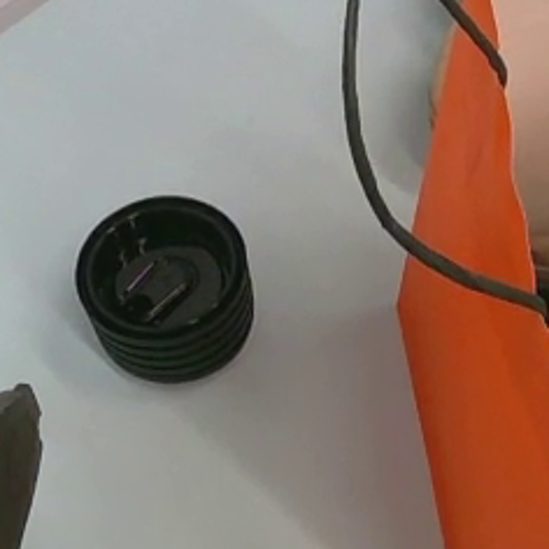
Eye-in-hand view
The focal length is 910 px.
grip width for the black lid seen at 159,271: 8.7 cm
